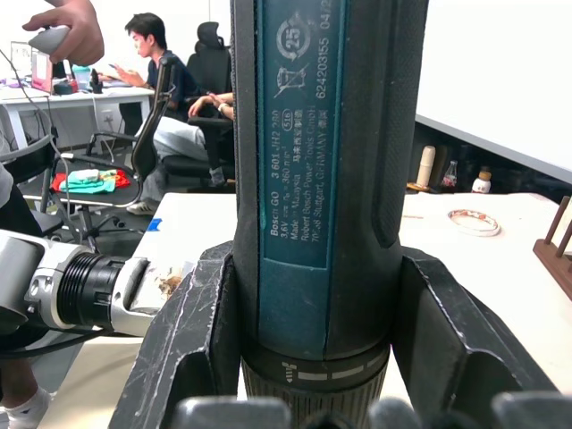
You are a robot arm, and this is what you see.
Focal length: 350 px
Q1. Range to the screwdriver at pixel (322, 178)?
A1. 6.1 cm

Q2. closer one? point (375, 349) / point (554, 295)
A2. point (375, 349)

Q3. From the camera, how far is point (366, 196)?
A3. 6.3 cm

Q4. What's the depth of point (244, 115) in this frame?
A4. 6.3 cm

